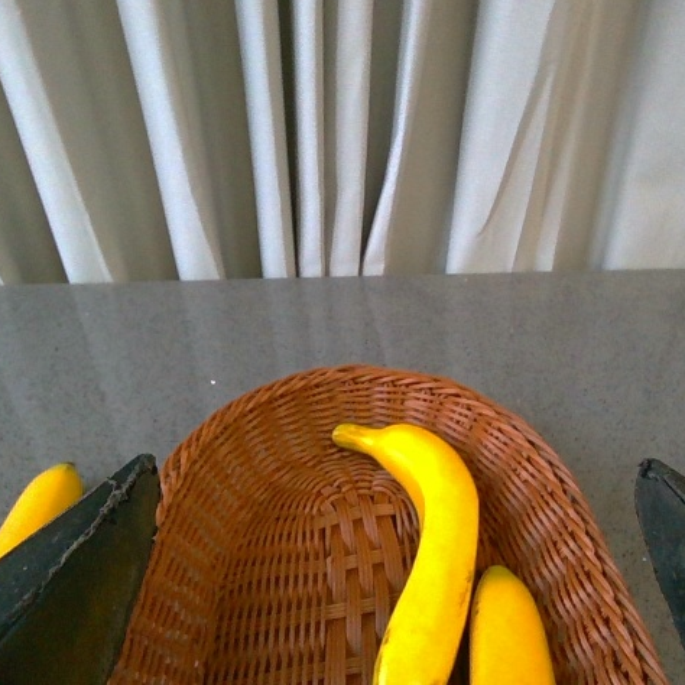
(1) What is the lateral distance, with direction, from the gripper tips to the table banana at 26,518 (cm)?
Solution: Left 19.8 centimeters
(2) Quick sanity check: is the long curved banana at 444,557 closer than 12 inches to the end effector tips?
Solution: Yes
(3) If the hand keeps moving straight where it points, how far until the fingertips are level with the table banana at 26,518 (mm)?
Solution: About 163 millimeters
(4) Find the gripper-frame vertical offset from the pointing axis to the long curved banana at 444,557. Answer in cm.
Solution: Down 16.7 centimeters
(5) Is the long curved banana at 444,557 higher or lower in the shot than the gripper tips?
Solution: Lower
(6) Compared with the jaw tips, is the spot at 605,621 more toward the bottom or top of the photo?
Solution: Bottom
